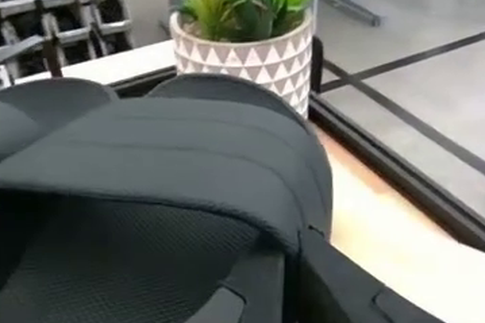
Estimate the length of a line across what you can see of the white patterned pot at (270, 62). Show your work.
Real size ≈ 12.3 cm
Opposite edges: (176, 64), (310, 64)
Size in the image = 310 - 176 = 134 px
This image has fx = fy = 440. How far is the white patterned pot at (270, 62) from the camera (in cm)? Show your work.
Distance from the camera = focal length · real size / size in the image = 440 · 12.3 / 134 = 40.4 cm
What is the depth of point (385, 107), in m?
2.036
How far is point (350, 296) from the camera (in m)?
0.070
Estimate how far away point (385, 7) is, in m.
2.928
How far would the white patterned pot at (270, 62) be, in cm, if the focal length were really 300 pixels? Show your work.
Distance from the camera = focal length · real size / size in the image = 300 · 12.3 / 134 = 27.5 cm
